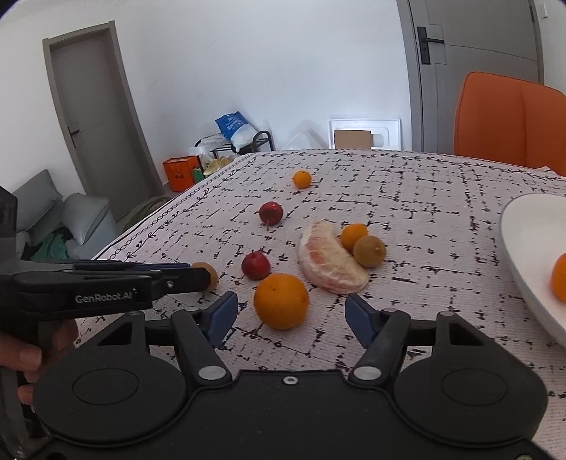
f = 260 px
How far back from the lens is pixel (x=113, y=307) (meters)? roughly 0.11 meters
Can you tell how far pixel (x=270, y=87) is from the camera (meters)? roughly 1.65 meters
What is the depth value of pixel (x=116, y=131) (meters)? roughly 2.04 meters
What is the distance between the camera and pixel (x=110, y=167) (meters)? roughly 2.06 meters
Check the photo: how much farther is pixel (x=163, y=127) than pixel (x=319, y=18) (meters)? roughly 1.07 meters
